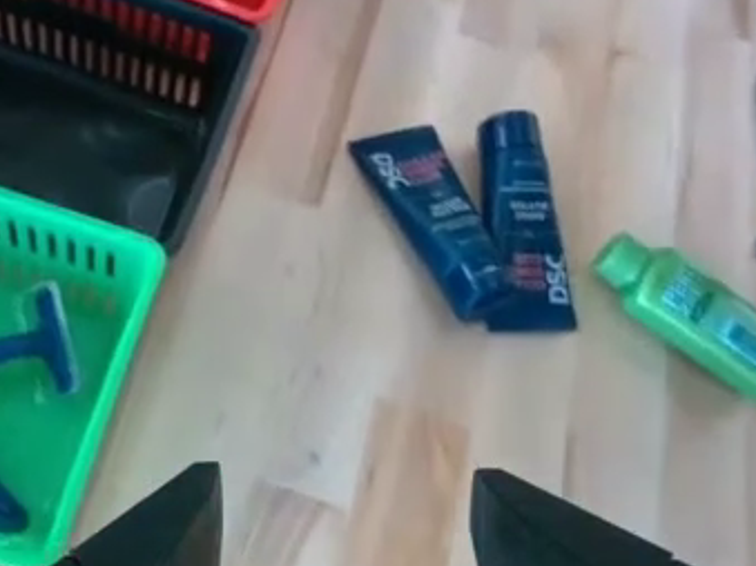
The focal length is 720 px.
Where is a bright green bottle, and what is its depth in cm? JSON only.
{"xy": [685, 306], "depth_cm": 32.8}
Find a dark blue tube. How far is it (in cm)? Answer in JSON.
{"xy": [516, 194], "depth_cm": 33.1}
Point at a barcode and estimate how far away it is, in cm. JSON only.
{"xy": [739, 337], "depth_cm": 32.5}
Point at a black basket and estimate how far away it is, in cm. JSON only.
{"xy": [36, 74], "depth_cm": 32.2}
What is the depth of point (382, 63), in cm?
36.9
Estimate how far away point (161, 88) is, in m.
0.32
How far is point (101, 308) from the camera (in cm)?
28.1
